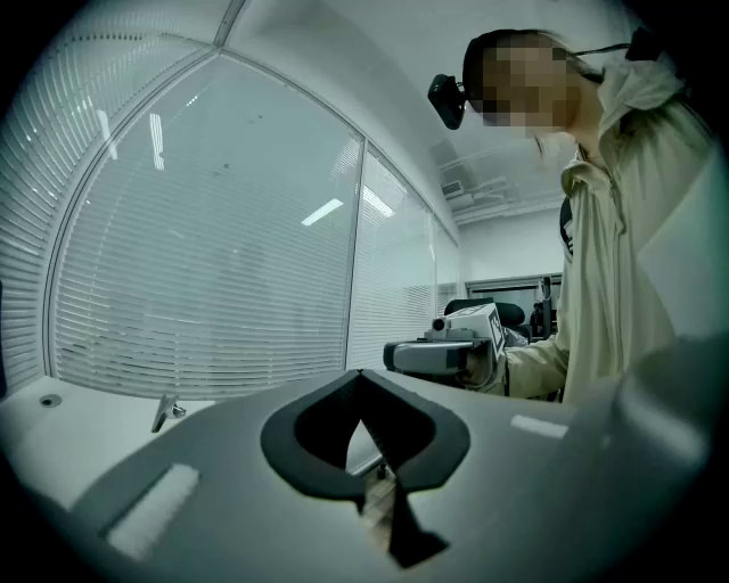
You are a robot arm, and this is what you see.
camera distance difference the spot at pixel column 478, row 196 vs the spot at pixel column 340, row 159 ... 164.6 centimeters
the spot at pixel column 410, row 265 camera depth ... 134.5 centimeters
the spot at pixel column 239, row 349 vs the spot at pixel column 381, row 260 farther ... The spot at pixel column 381, row 260
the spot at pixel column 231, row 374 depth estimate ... 46.2 centimeters
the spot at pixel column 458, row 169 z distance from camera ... 253.0 centimeters
